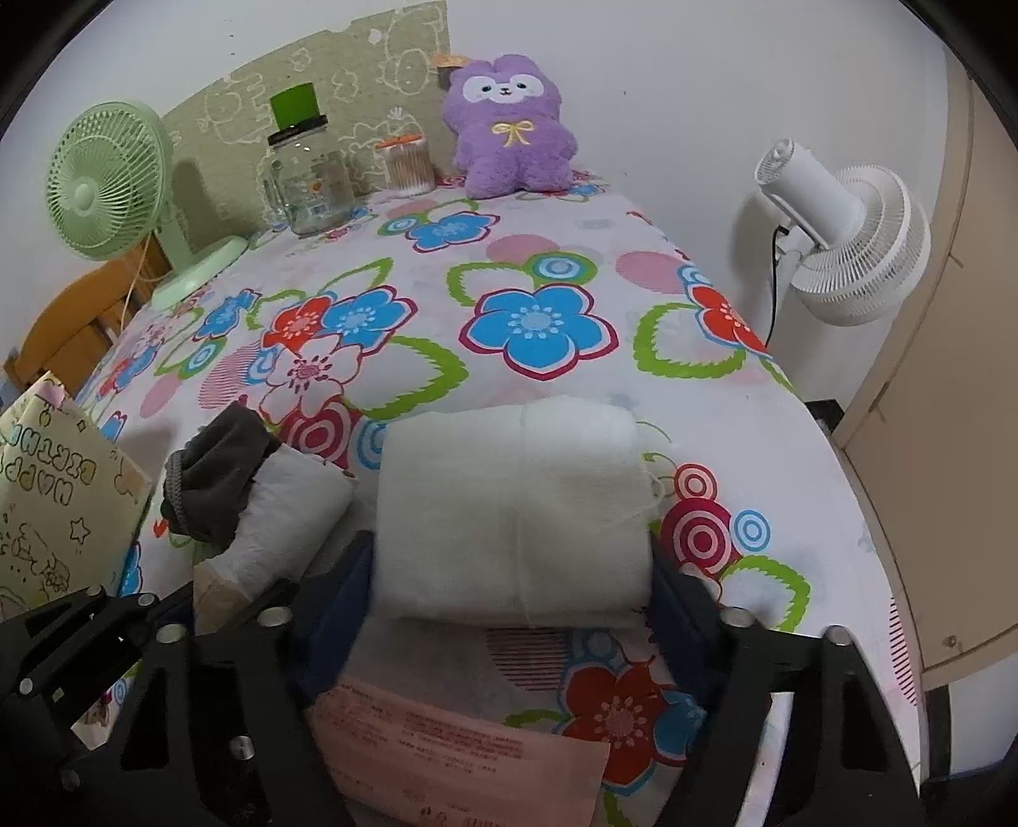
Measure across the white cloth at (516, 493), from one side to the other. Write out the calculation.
True size ≈ 6.6 cm
Edges: (509, 624), (521, 405)
Size in the image = √((521 - 509)² + (624 - 405)²) = 219 px
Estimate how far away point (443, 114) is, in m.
0.346
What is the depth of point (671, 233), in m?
0.548
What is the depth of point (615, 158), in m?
0.454
